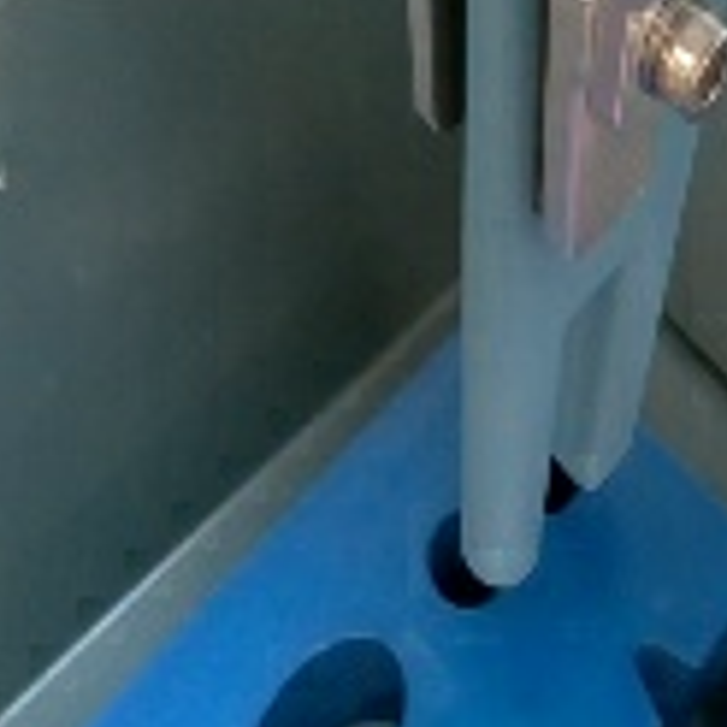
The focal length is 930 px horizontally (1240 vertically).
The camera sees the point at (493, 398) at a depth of 19.3 cm.
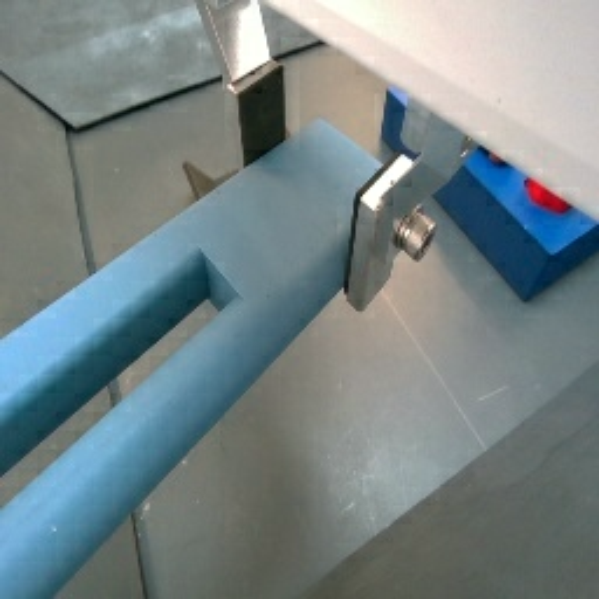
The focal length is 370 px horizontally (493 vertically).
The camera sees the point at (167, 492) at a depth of 27.1 cm.
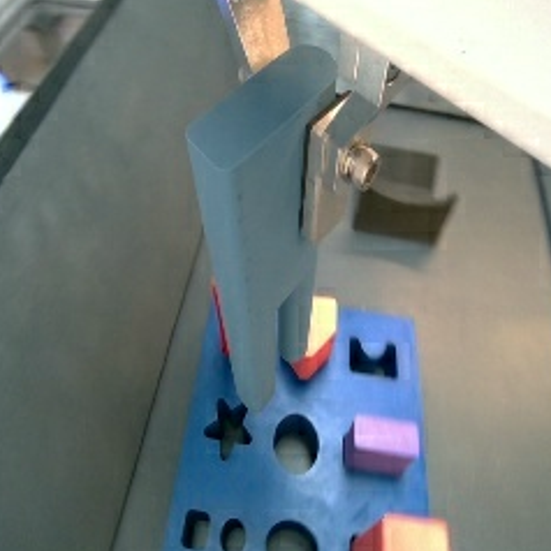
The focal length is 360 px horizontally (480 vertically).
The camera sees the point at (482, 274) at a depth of 49.4 cm.
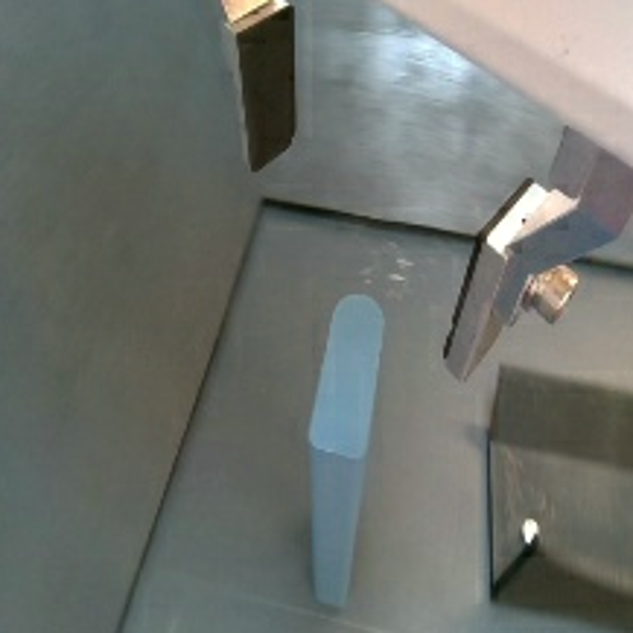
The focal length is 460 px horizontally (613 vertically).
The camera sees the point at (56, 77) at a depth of 29.8 cm.
